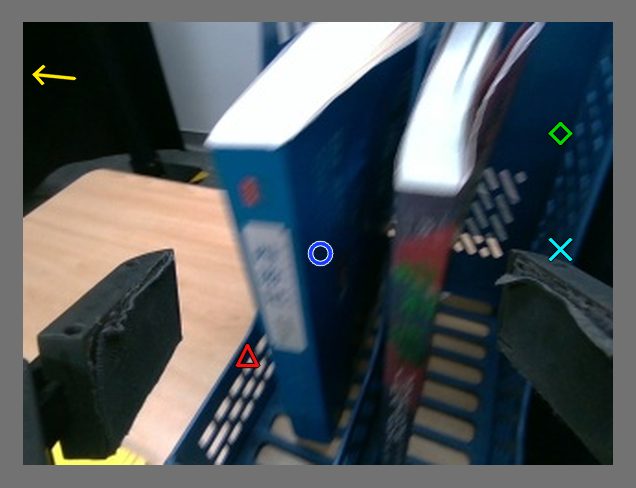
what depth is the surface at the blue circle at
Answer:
~18.2 centimeters.
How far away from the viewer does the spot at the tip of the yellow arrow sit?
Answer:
~133.3 centimeters.
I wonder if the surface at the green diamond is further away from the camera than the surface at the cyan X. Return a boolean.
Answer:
True
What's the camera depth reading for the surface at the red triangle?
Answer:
~26.6 centimeters.
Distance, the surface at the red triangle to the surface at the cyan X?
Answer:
~19.5 centimeters.
